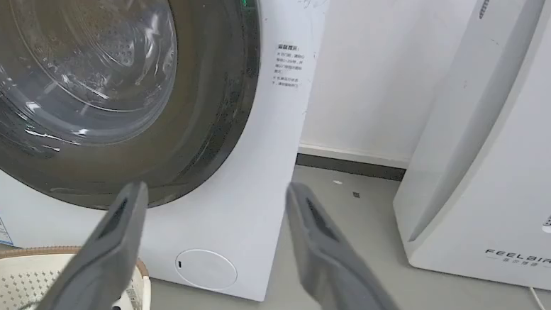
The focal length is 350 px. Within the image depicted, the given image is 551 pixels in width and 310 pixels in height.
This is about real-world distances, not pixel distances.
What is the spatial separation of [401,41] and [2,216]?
93.5cm

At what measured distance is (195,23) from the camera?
0.356 m

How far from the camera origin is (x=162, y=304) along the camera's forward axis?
623 millimetres

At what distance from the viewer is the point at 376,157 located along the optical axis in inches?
41.01

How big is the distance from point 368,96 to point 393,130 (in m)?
0.121

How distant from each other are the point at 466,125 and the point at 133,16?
21.99 inches

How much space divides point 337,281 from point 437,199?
0.728 metres

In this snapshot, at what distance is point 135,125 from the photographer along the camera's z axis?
46.7 centimetres

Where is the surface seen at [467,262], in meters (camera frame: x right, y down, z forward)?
(0.385, 0.219, 0.774)

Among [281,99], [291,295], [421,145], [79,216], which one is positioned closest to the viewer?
[281,99]

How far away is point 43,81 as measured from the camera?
0.472 m

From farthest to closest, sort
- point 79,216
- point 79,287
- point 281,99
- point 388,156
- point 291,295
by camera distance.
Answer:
point 388,156 > point 291,295 > point 79,216 > point 281,99 > point 79,287

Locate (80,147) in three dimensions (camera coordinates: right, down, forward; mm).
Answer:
(-281, -12, 466)

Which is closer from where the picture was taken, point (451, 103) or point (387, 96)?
point (451, 103)

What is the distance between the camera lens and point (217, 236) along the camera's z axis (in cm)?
55.3

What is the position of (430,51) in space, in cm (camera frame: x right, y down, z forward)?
(34.9, -23.7, 88.4)

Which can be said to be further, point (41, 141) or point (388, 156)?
point (388, 156)

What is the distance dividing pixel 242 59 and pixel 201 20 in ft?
0.187

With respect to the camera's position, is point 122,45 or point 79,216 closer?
point 122,45

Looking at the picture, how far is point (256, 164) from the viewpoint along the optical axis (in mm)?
471

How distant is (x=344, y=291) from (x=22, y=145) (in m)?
0.545

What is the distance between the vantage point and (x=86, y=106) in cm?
48.5

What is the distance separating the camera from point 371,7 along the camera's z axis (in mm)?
839
